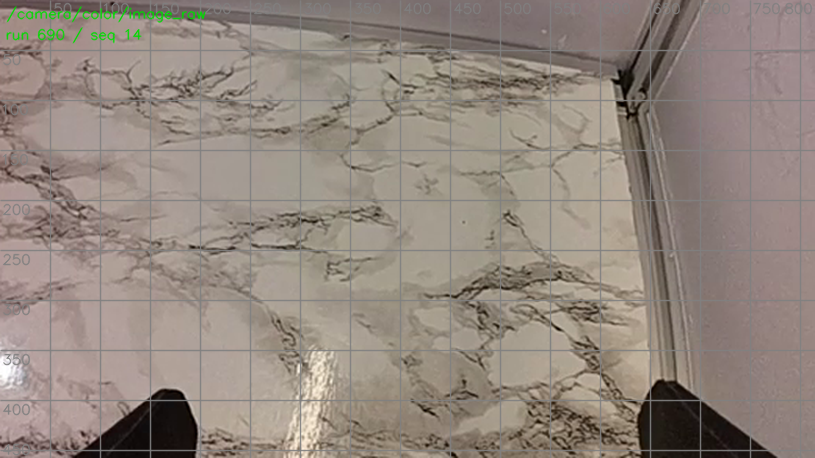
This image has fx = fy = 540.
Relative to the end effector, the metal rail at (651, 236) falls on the right.
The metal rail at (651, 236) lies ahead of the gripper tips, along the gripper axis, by twenty-four centimetres.
